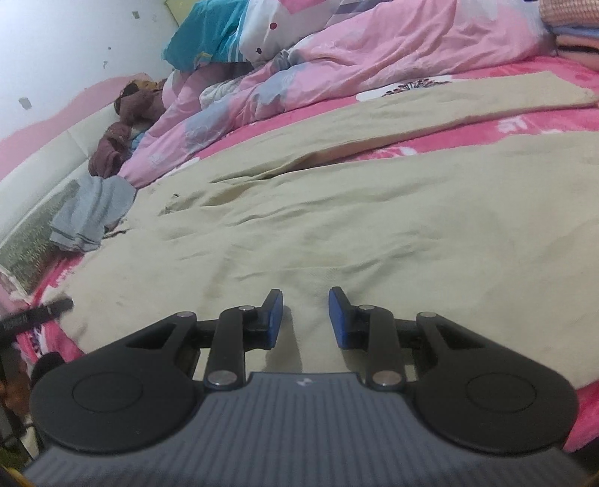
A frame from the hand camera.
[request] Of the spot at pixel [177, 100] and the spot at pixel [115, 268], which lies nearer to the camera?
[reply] spot at pixel [115, 268]
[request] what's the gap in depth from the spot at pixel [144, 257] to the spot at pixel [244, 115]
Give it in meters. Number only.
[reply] 0.419
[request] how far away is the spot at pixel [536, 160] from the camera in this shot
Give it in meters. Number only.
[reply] 0.153
